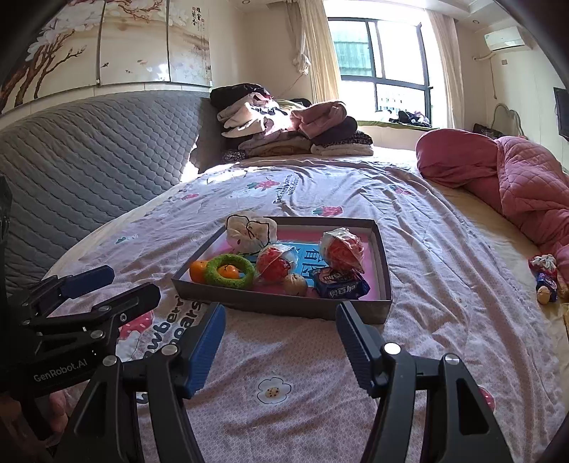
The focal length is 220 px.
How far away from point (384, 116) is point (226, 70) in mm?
2148

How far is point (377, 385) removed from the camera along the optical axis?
6.1cm

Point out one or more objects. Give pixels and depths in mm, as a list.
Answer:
- blue snack packet (339, 284): 254 mm

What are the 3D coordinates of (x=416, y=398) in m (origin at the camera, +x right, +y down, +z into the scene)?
(0.126, 0.140, 0.141)

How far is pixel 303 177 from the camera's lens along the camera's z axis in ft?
2.445

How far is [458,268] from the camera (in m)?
0.283

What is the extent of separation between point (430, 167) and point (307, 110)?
0.810m

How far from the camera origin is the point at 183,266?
1.068ft

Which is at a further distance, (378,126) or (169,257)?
(378,126)

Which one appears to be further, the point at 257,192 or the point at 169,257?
the point at 257,192

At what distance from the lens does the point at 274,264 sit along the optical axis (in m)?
0.282

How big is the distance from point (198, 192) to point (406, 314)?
750 mm

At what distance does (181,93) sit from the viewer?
102.3cm

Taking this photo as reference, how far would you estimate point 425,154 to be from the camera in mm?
703

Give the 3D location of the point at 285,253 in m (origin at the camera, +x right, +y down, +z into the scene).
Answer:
(0.005, 0.005, 0.293)

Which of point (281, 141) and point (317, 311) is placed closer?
point (317, 311)

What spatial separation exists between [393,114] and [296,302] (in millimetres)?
3268

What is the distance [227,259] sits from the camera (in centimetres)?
32.7
